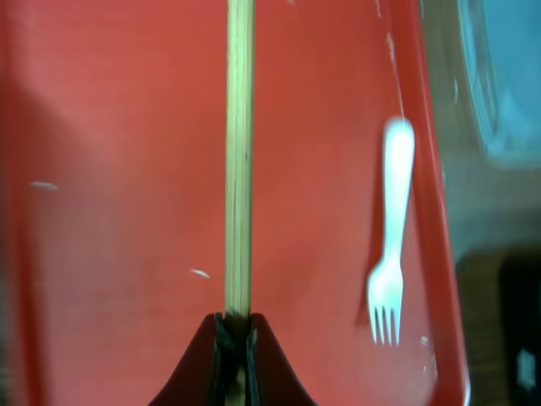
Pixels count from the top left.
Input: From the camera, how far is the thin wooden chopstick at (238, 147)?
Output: 98 mm
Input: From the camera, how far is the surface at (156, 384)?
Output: 242 mm
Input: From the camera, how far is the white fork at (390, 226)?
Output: 275 mm
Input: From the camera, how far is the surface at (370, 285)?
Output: 273 mm
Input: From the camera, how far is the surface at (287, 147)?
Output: 272 mm
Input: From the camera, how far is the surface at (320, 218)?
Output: 273 mm
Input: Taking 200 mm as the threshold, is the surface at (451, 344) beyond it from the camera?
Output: yes
